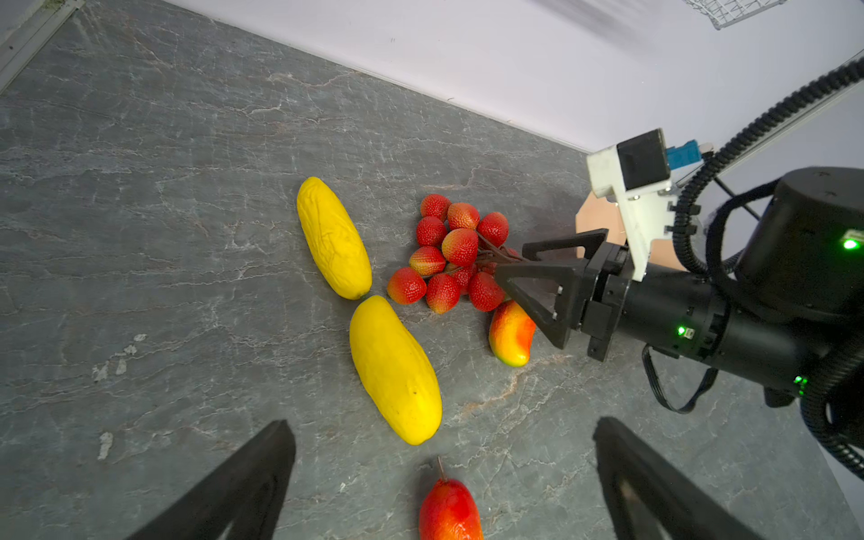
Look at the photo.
The forward offset of the red-orange mango @ 449,512 from the gripper's fingertips along the gripper's axis is 65 mm.
The left-right offset of the red-orange mango @ 449,512 with respect to the end effector is 11 mm right.
Pointing the TCP at the red-orange mango @ 449,512 means moving it in the image down.
